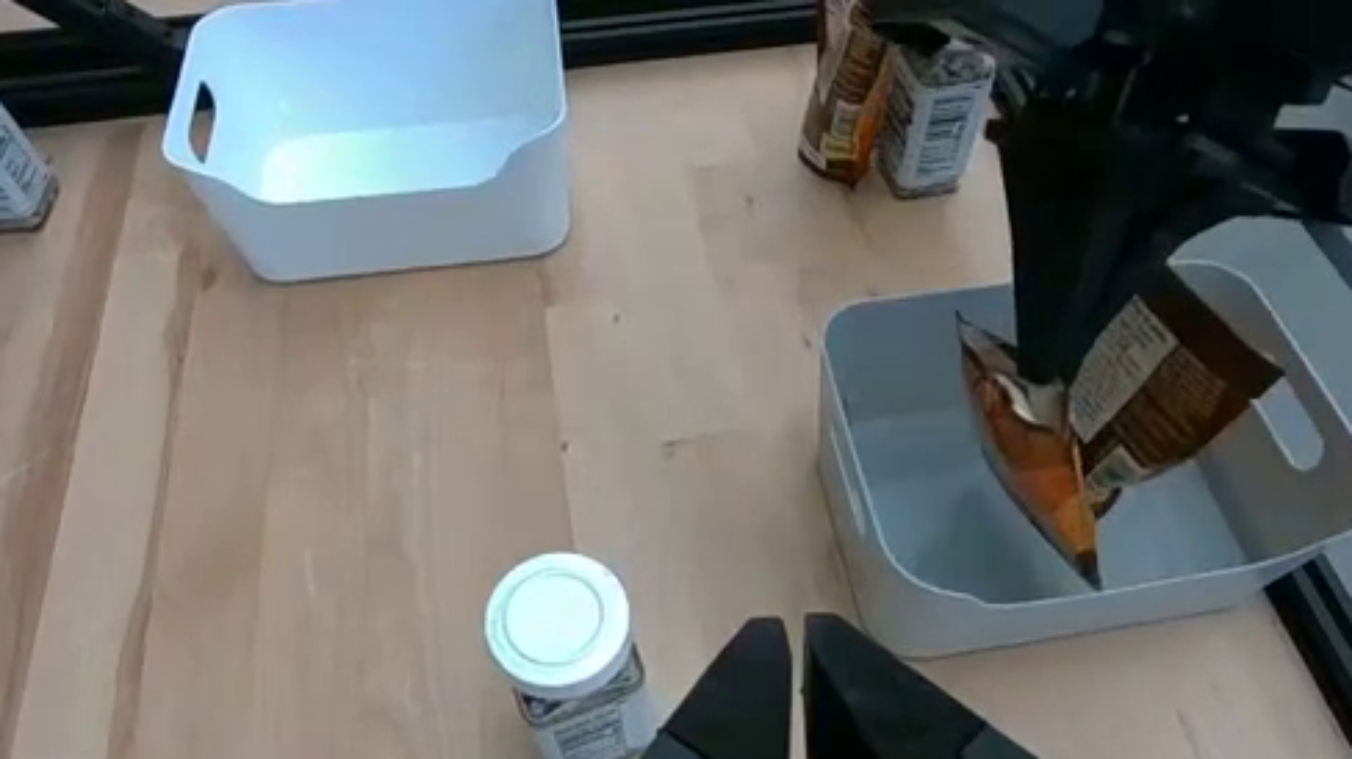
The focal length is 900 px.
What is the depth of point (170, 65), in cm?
53.5
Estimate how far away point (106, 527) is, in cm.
40.9
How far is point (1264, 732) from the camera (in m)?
0.363
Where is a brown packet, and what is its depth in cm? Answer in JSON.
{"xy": [846, 101], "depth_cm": 48.8}
